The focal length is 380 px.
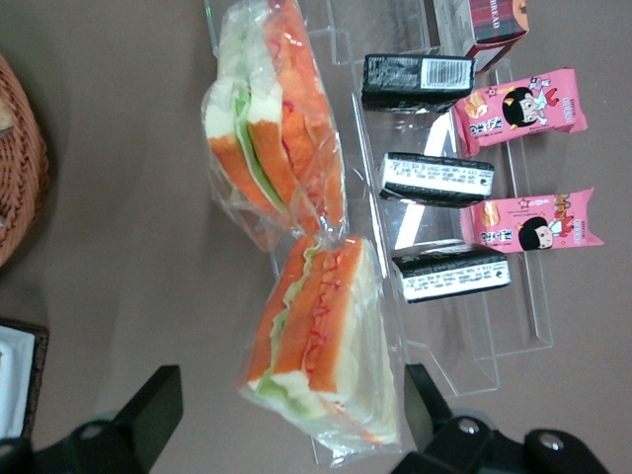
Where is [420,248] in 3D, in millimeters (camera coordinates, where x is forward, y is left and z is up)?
(396, -104, -11)

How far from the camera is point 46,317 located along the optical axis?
413 mm

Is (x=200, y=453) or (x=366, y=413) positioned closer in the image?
(x=366, y=413)

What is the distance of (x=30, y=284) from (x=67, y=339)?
2.82 inches

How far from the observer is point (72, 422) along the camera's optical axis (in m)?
0.421

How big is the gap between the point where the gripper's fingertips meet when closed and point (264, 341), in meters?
0.026

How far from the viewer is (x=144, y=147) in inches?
15.67

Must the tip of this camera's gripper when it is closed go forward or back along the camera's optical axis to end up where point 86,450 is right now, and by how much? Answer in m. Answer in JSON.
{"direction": "back", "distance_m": 0.067}

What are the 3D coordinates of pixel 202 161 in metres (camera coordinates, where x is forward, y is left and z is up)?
(0.399, 0.123, 0.080)

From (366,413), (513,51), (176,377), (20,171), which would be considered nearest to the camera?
(176,377)

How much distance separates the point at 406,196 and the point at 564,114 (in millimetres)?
181

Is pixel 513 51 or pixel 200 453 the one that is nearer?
pixel 513 51

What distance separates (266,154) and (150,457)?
4.50 inches

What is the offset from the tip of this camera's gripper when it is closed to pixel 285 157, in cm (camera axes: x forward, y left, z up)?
(0.9, 0.5, 8.8)

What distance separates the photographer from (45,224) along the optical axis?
405 mm

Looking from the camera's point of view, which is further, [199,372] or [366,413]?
[199,372]

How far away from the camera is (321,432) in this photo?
195 mm

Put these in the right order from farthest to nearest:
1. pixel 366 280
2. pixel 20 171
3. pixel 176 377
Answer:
pixel 20 171, pixel 366 280, pixel 176 377

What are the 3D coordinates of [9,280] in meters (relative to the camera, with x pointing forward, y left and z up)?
(0.410, 0.339, -0.047)

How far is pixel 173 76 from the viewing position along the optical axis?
39.2cm

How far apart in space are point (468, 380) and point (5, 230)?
486 millimetres

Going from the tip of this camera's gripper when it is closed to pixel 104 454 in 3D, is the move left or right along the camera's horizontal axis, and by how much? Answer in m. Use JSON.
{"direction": "left", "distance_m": 0.039}

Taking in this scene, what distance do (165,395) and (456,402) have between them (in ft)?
1.233

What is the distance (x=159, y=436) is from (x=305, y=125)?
0.121 m

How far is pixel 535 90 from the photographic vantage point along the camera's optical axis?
1.063 ft

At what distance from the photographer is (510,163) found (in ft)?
1.283

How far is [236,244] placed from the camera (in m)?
0.405
